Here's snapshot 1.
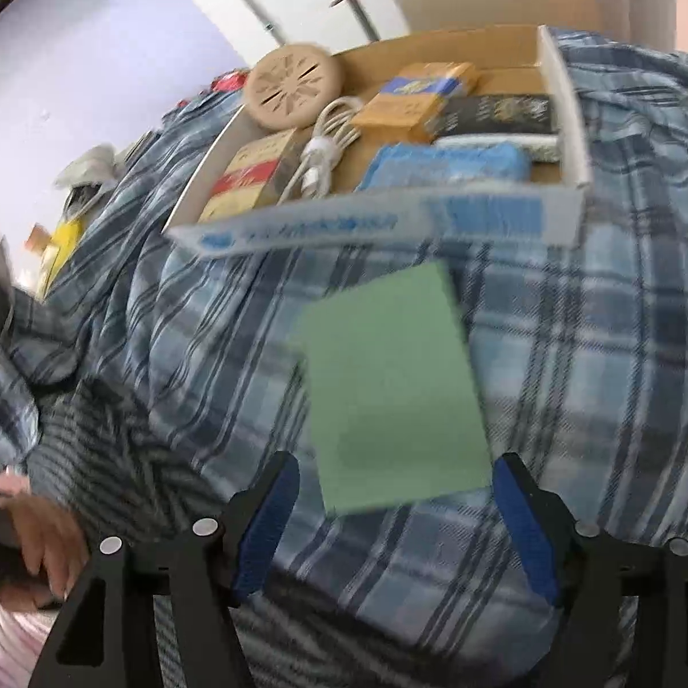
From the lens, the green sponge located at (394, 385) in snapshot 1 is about 5.4 in away.
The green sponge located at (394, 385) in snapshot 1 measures 2.7 in across.
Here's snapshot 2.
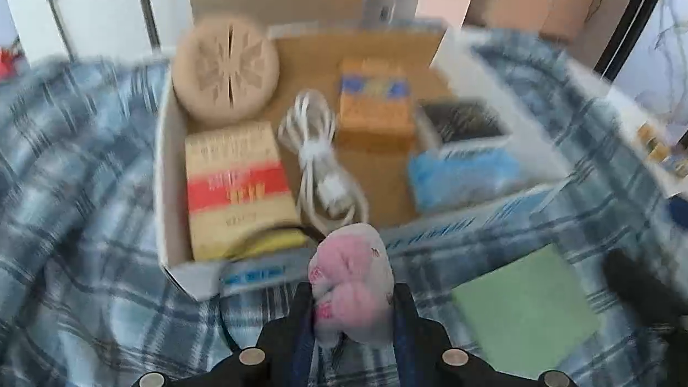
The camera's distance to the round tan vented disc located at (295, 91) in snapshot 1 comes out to 8.1 in.
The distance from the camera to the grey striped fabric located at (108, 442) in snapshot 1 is 6.6 in.
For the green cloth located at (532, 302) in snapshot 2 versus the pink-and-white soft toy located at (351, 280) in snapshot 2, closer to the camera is the pink-and-white soft toy.
